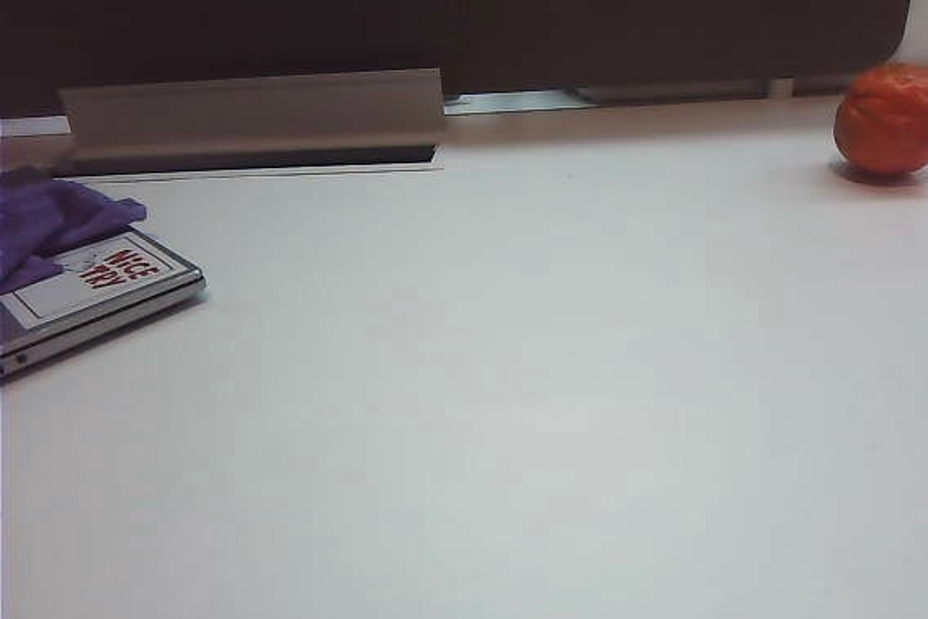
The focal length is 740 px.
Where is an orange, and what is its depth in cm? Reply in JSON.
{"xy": [894, 118], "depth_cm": 50.5}
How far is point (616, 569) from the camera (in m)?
0.267
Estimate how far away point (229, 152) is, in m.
0.706
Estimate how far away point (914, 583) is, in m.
0.254
